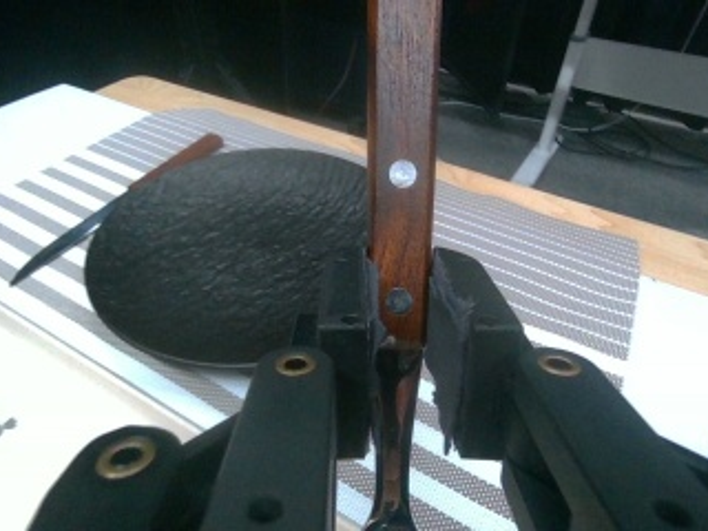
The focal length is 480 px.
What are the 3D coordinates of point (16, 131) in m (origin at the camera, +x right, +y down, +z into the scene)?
(-0.316, -0.125, 0.444)

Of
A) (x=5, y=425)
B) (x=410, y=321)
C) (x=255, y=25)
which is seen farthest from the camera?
(x=255, y=25)

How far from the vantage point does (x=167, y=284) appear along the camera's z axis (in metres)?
0.290

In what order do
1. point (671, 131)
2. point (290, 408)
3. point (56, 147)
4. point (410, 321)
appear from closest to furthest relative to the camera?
1. point (290, 408)
2. point (410, 321)
3. point (56, 147)
4. point (671, 131)

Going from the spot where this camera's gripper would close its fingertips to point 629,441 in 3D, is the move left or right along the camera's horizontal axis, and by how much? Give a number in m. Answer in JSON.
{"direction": "right", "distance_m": 0.024}

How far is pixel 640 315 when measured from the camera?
29.3 cm

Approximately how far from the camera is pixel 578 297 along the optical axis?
0.304m

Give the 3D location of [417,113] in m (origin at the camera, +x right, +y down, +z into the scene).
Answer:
(0.011, -0.027, 0.084)

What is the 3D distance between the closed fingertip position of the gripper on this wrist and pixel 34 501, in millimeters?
197

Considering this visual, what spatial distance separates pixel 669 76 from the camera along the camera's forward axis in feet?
4.420

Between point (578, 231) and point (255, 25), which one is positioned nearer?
point (578, 231)

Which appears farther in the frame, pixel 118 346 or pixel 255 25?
pixel 255 25

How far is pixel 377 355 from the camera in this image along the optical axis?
85mm

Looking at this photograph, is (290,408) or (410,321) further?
(410,321)

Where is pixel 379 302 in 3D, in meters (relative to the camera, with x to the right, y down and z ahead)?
(0.005, 0.007, 0.089)

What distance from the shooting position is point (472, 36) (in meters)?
1.612

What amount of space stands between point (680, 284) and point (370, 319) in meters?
0.352

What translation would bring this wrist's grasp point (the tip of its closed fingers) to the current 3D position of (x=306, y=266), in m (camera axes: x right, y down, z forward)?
(-0.038, -0.006, 0.194)

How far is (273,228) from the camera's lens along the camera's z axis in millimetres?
333

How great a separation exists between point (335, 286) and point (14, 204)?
383 mm

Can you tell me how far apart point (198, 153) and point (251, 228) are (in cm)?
11.9

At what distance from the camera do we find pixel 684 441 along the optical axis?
0.234m

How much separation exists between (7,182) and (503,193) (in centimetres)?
41.3

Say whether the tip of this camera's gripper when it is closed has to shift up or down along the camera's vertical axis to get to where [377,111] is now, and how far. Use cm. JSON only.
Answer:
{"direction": "up", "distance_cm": 3.3}

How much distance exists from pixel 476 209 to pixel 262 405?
34.4cm

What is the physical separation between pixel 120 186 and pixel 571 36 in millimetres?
1423

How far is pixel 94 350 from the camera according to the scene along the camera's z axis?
26.5 cm
